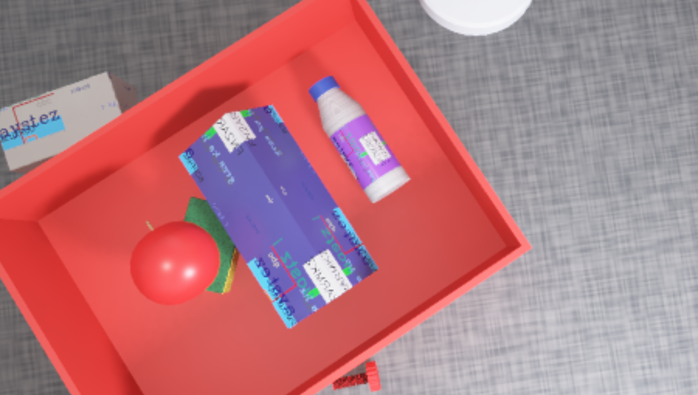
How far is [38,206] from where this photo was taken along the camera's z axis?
2.604ft

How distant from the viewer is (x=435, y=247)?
31.37 inches

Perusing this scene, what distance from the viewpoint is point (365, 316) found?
79.8cm

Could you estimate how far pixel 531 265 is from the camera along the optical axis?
0.790 m

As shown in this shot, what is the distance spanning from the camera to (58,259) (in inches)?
32.43

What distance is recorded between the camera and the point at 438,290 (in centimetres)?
79.4

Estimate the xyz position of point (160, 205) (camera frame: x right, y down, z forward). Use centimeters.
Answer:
(-19.2, 0.7, 82.5)

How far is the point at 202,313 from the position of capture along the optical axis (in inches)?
32.02

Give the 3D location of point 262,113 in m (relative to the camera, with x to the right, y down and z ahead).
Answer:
(-0.082, -0.081, 0.759)

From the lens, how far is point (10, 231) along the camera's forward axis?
766mm

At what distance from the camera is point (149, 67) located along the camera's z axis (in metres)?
0.839
